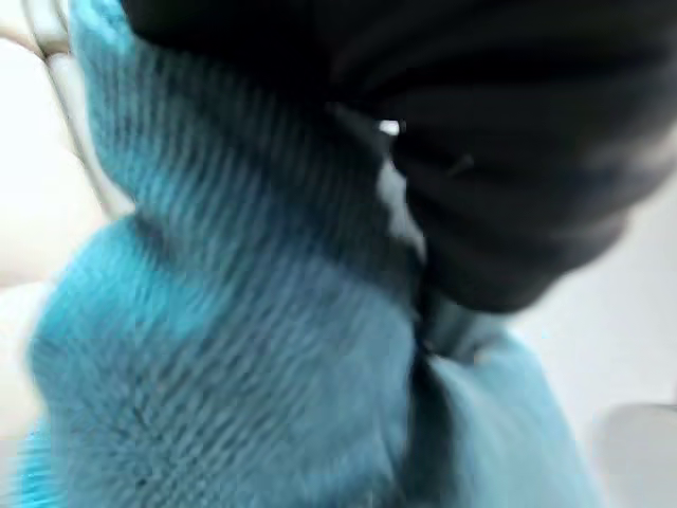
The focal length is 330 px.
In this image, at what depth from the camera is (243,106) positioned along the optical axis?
61 millimetres

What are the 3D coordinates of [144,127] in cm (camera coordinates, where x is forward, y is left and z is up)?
(6.1, 3.7, 2.7)

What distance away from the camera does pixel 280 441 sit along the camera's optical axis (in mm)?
72

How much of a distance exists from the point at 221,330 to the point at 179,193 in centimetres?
2.7

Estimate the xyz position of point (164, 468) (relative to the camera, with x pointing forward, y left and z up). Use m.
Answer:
(0.067, 0.036, -0.039)

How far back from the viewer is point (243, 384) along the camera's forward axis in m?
0.066

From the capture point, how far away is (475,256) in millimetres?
70

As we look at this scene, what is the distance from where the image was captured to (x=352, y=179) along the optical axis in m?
0.071

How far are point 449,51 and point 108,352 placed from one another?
0.254 ft

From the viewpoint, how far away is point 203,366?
0.064m

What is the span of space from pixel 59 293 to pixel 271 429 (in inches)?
1.94

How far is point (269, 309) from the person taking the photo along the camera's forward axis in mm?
66

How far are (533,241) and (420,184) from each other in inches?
0.94

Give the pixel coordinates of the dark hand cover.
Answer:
(509, 159)

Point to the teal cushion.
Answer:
(233,316)

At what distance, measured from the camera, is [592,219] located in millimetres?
58
